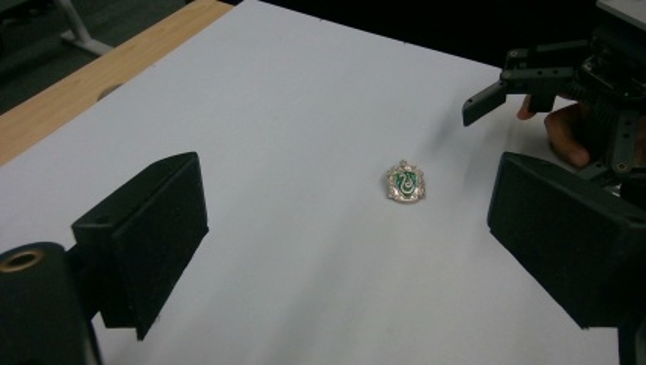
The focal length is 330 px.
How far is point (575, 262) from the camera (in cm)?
6.9
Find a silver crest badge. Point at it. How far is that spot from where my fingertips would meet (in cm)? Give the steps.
Where the fingertips would meet: pixel (352, 188), depth ≈ 11.2 cm
Silver crest badge: pixel (404, 177), depth ≈ 29.1 cm
Forward = object depth - fingertip depth = 29.1 - 11.2 = 17.9 cm
Right of the fingertips ≈ 6.2 cm
Down from the fingertips ≈ -0.7 cm
Distance = sqrt(forward^2 + right^2 + down^2) = sqrt(17.9^2 + 6.2^2 + (-0.7)^2) = 19.0 cm
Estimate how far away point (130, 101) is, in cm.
36.3
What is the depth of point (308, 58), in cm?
41.7
